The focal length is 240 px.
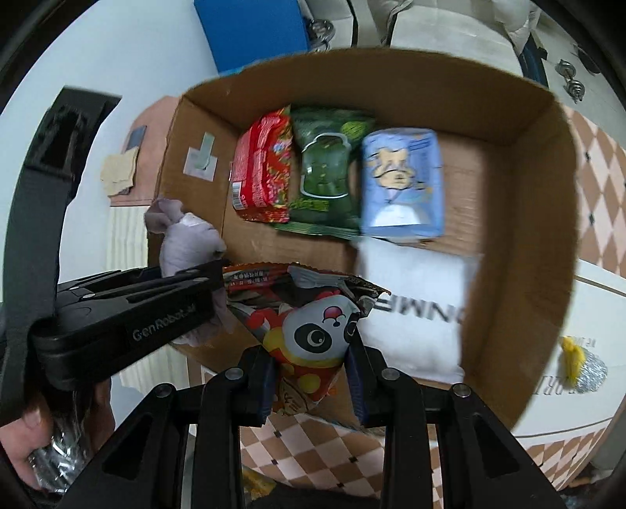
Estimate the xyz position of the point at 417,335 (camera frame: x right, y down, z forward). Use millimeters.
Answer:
(81, 52, 163)

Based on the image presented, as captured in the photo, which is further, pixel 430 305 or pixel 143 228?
pixel 143 228

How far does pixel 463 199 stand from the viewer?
0.622 feet

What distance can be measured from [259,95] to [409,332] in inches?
9.90

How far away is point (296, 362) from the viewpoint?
0.089m

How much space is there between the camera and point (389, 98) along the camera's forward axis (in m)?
0.163

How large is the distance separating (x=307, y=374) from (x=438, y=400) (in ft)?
0.170

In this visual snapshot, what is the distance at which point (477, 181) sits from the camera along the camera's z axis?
0.181 meters

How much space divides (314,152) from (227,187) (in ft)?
0.457

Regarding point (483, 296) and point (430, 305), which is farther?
point (483, 296)

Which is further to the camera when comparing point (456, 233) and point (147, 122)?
point (147, 122)

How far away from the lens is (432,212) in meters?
0.170

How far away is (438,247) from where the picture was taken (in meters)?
0.204

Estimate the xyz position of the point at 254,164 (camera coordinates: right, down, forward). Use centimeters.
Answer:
(-5.5, -9.9, 21.5)

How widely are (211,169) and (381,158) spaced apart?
190 mm

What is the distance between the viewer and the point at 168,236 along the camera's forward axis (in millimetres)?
143

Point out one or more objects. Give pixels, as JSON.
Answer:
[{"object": "blue box", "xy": [254, 31]}]

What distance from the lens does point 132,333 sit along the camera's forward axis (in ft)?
0.203
